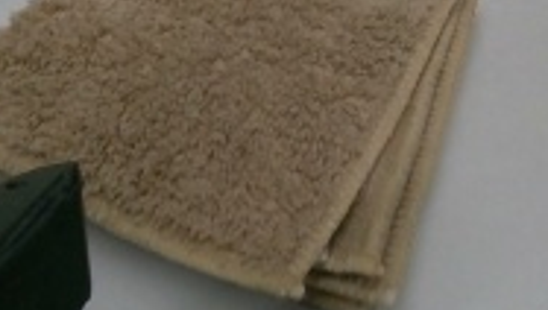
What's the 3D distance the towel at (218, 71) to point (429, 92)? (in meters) 0.062m or so.
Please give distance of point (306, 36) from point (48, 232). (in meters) I'd say 0.125m.
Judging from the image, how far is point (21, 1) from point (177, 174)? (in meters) Around 0.103m, point to point.
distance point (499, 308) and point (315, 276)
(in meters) Around 0.050m.
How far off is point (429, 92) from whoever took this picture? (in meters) It's 0.186m away.
